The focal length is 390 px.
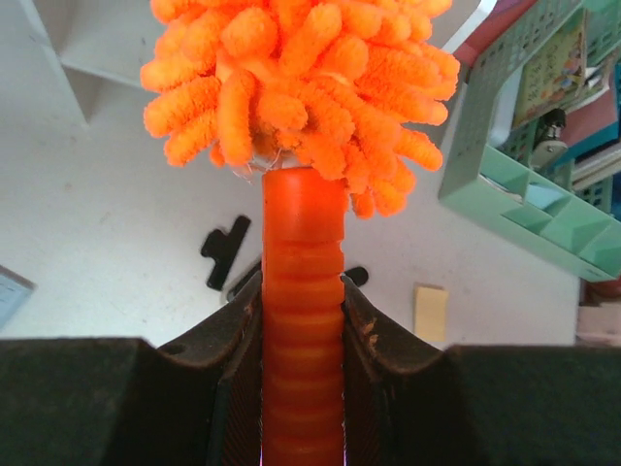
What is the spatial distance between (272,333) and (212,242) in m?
0.39

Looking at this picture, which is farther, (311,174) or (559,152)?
(559,152)

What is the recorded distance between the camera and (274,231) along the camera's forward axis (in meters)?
0.11

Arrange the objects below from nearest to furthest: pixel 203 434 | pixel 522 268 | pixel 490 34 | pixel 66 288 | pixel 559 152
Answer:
pixel 203 434 → pixel 66 288 → pixel 559 152 → pixel 522 268 → pixel 490 34

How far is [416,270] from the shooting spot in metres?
0.57

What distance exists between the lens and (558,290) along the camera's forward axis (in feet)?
2.11

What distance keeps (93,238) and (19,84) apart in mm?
212

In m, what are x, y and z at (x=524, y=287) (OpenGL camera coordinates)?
(0.351, -0.083, -0.623)

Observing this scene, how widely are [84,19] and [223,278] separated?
0.31 m

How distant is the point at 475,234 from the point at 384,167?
57.7 cm

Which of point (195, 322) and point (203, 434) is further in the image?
point (195, 322)

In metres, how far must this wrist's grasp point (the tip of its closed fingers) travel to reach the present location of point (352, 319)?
0.05

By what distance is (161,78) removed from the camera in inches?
3.85

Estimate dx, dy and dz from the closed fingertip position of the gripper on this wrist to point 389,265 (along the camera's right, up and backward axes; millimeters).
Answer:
(118, -24, -408)

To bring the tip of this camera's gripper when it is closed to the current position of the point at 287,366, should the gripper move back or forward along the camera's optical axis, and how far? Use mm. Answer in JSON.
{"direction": "back", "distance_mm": 45}

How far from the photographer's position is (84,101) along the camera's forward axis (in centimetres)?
45.3

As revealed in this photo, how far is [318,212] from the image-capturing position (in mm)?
106

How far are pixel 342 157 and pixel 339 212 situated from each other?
0.71 inches

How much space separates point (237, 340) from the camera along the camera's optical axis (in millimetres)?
83

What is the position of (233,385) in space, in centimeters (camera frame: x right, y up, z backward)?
(-1.3, -2.5, -6.5)

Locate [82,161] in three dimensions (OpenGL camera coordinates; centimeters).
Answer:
(-27.6, 9.2, -46.5)

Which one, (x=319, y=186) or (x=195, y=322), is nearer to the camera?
(x=319, y=186)

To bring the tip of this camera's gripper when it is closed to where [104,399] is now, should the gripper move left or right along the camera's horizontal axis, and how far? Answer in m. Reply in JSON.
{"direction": "left", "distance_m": 0.016}

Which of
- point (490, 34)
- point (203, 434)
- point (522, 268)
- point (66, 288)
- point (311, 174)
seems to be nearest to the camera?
point (203, 434)

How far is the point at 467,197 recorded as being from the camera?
0.57 meters

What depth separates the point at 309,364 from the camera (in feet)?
0.34

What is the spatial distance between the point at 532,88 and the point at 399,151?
598mm
